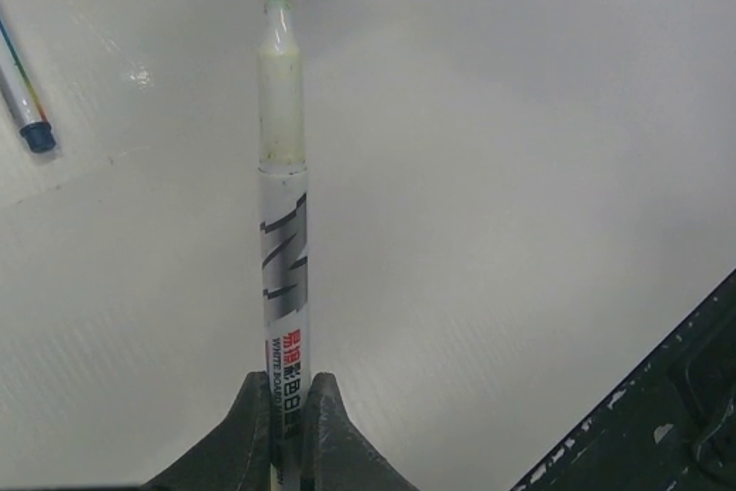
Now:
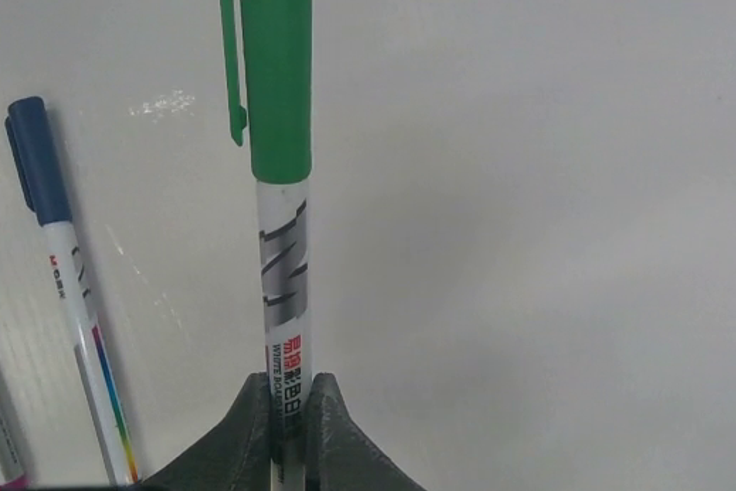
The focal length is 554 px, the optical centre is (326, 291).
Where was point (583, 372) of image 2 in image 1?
[432, 55]
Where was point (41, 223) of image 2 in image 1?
out of view
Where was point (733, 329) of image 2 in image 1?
[538, 30]
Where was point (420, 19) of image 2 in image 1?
out of view
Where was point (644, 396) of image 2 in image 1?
[485, 78]
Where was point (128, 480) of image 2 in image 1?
[36, 118]
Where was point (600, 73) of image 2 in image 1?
out of view
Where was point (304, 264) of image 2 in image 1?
moved
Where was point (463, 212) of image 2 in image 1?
out of view
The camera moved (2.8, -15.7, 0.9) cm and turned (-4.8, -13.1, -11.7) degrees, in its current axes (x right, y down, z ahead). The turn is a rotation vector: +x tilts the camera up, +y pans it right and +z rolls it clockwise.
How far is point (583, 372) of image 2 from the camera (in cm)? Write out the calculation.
Match in image 1: (432, 55)
Lens distortion: small
Without the rotation = (432, 55) rotated by (4.8, 13.1, 11.7) degrees = (638, 19)
Parallax in y = 19 - 372 = -353 px
Pixels from centre = 19 - 291 = -272 px
Depth = (focal length * move down - pixels from centre * move ahead) / parallax = (554 * (-15.7) - (-272) * 0.9) / (-353) = (-8697.8 - (-244.8)) / (-353) = -8453 / (-353) = 23.9 cm
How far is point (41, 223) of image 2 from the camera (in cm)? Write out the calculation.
Match in image 1: out of view, so can't triangulate
Estimated depth: about 18.3 cm
